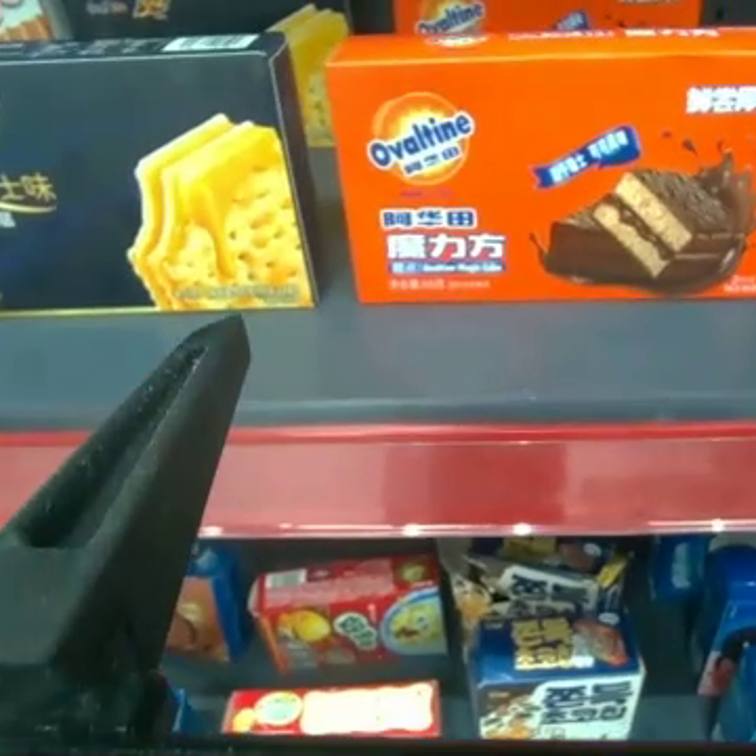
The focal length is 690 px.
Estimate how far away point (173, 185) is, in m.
0.26
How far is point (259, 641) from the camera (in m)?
0.62
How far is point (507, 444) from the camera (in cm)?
24.5
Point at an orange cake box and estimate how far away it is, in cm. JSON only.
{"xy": [570, 160], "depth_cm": 25.9}
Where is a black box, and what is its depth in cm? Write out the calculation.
Position in the image: (66, 227)
Edge pixels: (66, 43), (75, 309)
Size in the image = sqrt((75 - 66)^2 + (309 - 43)^2) = 266 px
Actual size ≈ 10.9 cm
Depth = focal length * actual size / size in the image = 690 * 10.9 / 266 = 28.3 cm
